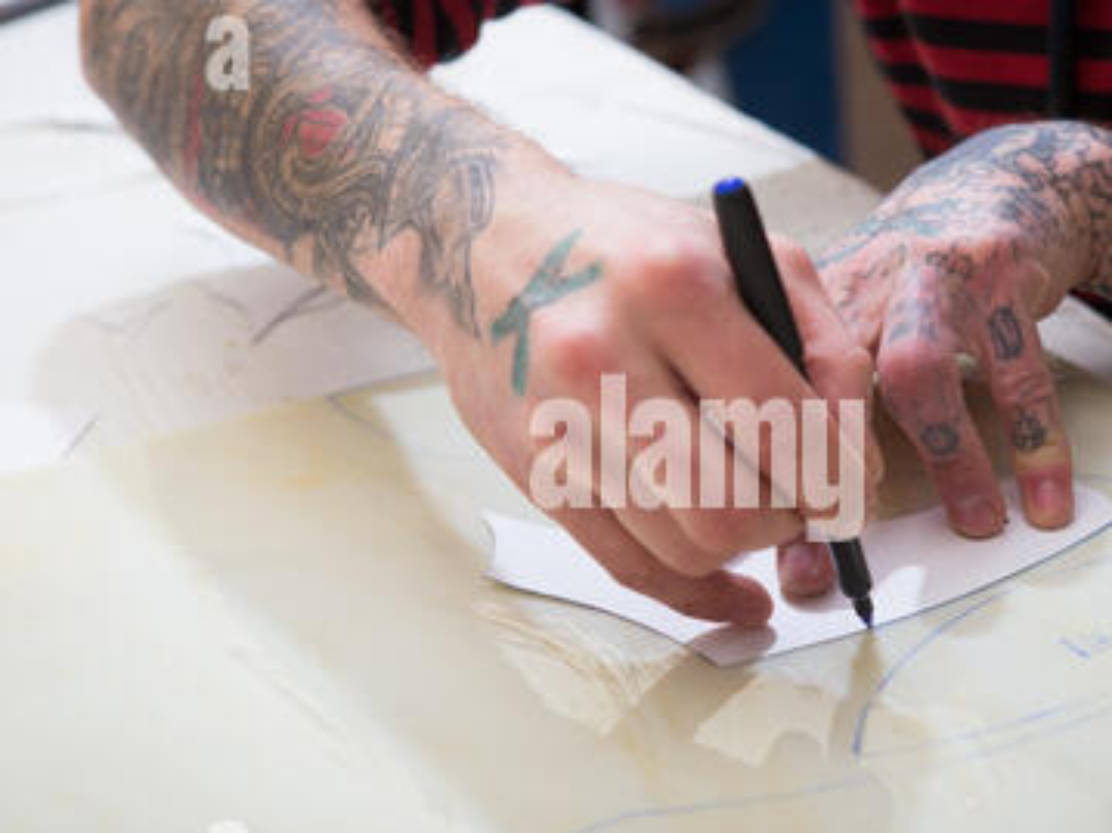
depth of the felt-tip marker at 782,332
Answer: 0.537m
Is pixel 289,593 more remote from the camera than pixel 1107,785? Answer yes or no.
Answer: yes
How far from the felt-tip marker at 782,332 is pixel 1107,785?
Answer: 0.153m
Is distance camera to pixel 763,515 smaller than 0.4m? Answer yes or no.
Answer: no
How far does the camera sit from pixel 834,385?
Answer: 0.546m
